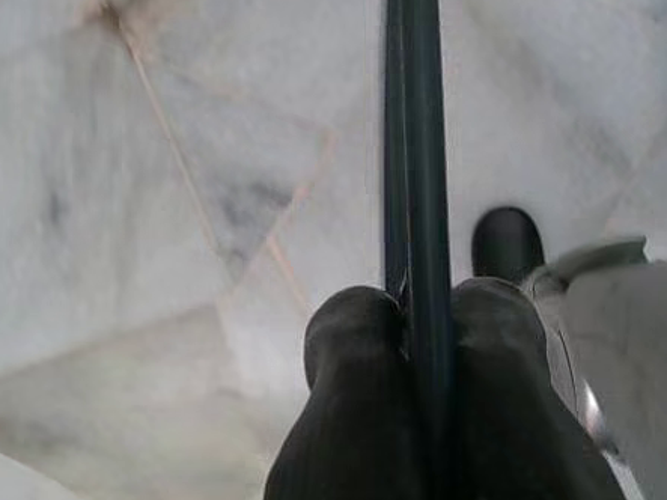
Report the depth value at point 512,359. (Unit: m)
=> 0.072 metres.
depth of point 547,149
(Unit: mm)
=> 587 millimetres.
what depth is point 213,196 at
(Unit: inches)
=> 25.7 inches.
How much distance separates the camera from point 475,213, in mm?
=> 609 millimetres.
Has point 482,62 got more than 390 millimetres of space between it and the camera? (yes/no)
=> Yes.
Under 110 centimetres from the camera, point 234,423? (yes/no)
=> Yes.
